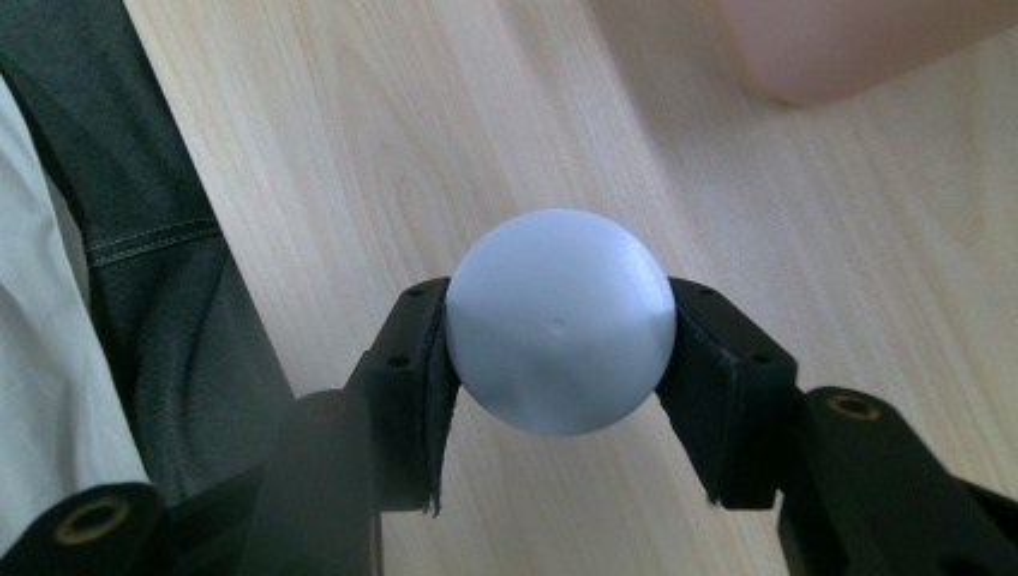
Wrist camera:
Q1. will need to grip the ball, how wide is it
Use centimetres.
A1. 4.0cm

Q2. Checking: how far is the ball from my camera right now? Use centimetres.
A2. 8.8cm

